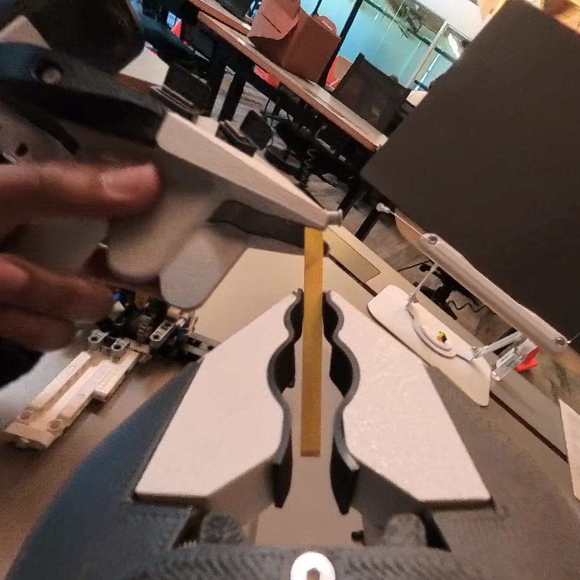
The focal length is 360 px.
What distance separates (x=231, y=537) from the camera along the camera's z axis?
0.178ft

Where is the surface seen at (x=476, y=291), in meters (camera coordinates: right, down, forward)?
(0.235, 0.005, 0.439)

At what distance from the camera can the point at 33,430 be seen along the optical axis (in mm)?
203

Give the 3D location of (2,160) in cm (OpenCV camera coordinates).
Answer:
(-12.7, -5.6, 18.0)

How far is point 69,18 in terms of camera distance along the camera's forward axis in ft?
0.614

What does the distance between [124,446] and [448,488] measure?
6.3 centimetres

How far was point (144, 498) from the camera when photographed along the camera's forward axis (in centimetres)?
6.2

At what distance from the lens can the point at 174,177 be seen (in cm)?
14.0

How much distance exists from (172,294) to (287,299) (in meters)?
0.068

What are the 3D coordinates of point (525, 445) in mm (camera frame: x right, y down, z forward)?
(326, 217, 459)

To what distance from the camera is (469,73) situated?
1.570 feet

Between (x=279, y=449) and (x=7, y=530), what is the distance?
7.43 inches

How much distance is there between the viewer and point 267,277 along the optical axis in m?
0.470

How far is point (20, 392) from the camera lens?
22.7cm

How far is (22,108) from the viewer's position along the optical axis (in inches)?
5.54
